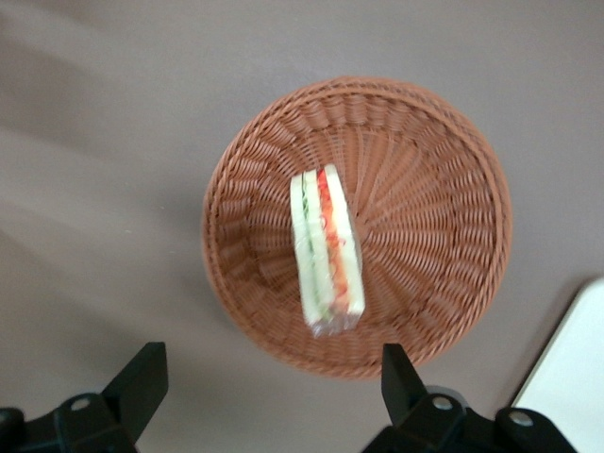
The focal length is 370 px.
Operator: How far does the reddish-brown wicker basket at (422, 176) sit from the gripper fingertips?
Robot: 0.271 m
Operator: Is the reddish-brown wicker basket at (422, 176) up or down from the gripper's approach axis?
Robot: up
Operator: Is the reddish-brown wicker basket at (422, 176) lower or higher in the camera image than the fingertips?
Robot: higher
